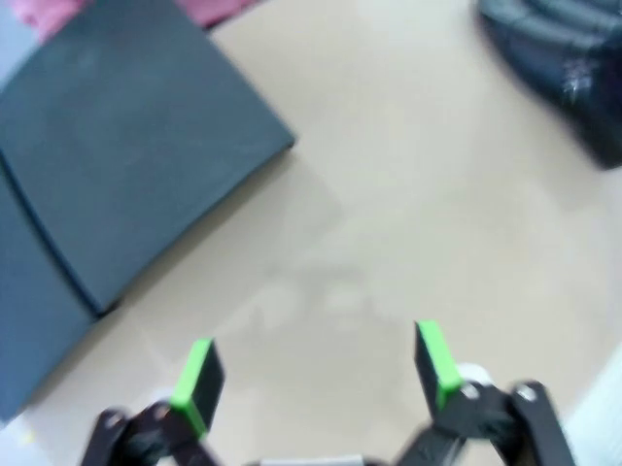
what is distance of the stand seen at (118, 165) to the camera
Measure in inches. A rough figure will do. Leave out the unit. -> 10
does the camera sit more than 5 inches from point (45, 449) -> yes
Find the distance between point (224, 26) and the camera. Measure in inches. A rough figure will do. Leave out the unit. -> 14
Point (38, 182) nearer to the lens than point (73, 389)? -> yes
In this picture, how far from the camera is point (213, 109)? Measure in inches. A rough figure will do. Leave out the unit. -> 10
